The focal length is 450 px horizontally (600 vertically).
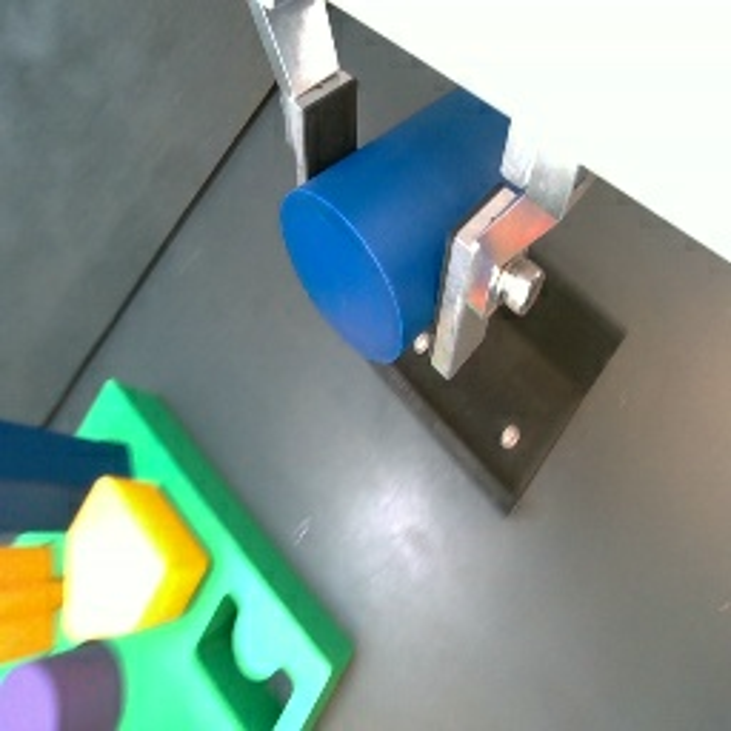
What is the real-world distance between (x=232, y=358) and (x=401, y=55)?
239 mm

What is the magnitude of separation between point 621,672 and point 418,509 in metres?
0.136

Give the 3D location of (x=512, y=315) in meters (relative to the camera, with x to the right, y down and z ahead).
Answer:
(0.106, -0.027, 0.304)

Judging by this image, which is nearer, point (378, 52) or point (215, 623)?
point (215, 623)

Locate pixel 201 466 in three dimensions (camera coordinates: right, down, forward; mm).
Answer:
(-119, 56, 342)

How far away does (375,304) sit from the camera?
130mm

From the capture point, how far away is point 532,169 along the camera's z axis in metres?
0.099

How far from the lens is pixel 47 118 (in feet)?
1.154

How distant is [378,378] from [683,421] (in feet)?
0.642

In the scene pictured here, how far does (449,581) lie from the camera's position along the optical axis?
29.3 cm

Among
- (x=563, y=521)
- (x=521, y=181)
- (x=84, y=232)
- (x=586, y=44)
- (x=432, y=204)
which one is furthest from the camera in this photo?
(x=84, y=232)

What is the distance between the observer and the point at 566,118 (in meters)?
0.069

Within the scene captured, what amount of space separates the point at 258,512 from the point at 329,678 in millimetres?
113

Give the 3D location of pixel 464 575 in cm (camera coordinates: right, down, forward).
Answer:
(7.0, 10.1, 29.1)

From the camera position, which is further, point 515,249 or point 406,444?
point 406,444

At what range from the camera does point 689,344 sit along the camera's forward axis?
11.00 inches

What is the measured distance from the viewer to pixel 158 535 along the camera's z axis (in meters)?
0.255

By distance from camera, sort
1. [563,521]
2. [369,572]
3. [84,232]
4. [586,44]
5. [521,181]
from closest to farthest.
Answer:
1. [586,44]
2. [521,181]
3. [563,521]
4. [369,572]
5. [84,232]

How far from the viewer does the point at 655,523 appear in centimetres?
26.6

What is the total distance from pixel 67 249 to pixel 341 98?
0.339m

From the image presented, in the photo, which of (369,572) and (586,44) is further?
(369,572)

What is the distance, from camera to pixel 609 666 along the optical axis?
0.259 meters

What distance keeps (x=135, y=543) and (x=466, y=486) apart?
20.5 cm
